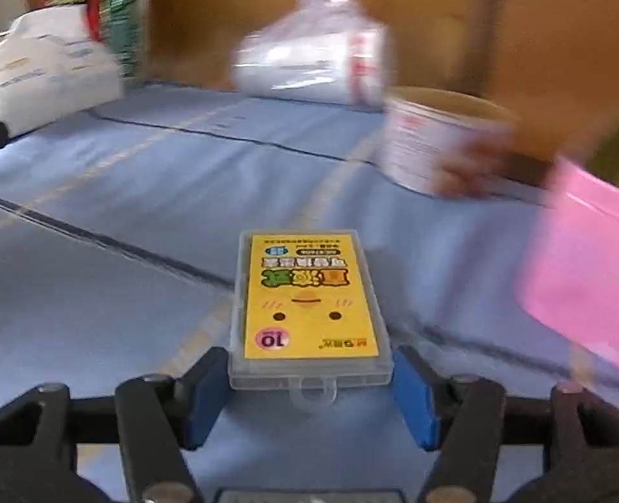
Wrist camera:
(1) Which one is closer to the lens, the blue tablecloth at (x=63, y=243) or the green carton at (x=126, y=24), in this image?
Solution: The blue tablecloth
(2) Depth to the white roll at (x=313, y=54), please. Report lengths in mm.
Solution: 449 mm
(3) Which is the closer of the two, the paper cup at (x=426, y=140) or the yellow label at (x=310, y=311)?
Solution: The yellow label
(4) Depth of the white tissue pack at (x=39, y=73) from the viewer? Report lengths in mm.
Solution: 364 mm
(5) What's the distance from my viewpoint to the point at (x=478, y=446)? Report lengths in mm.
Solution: 69 mm
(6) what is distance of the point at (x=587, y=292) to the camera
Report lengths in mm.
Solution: 165 mm
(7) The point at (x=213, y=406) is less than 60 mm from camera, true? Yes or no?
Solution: No
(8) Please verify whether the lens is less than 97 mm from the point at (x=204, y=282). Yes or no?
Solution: No
